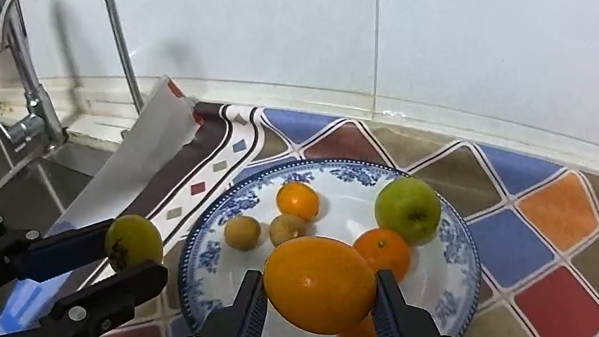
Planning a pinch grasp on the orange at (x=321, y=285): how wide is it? approximately 1.4 in
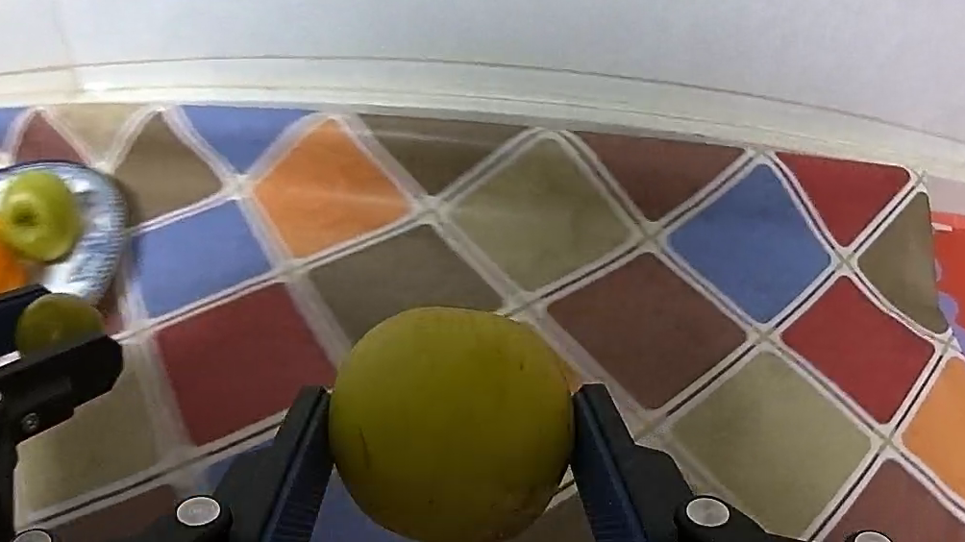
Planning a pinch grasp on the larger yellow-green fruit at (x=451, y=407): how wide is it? approximately 1.8 in
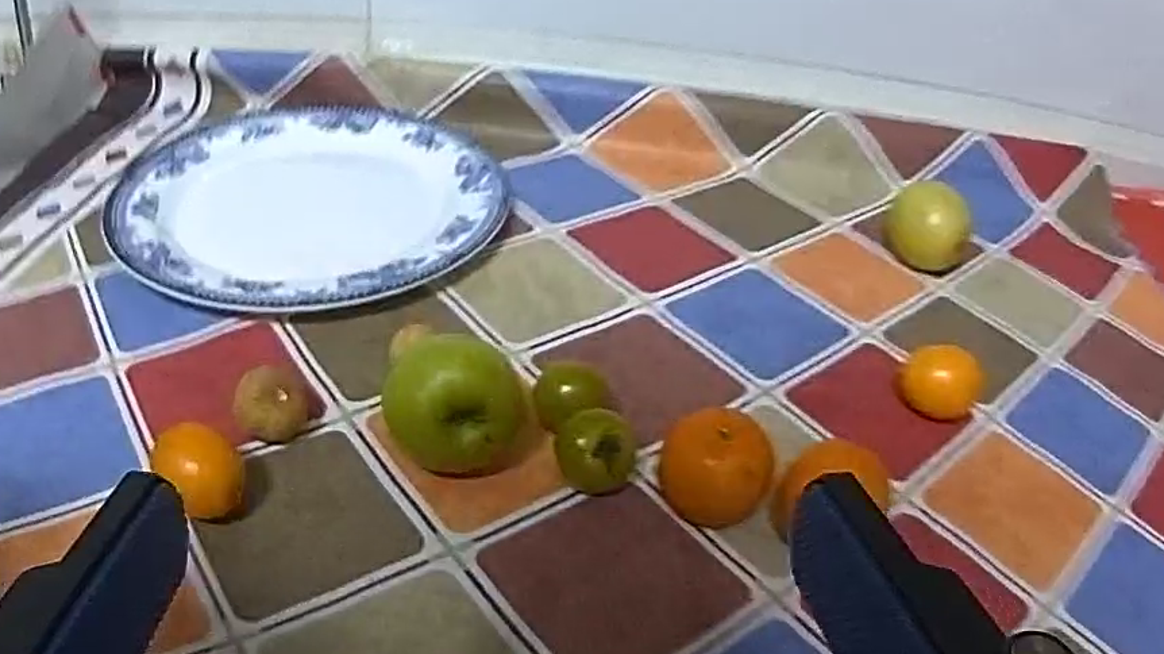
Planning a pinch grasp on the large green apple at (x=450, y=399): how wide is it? approximately 1.9 in
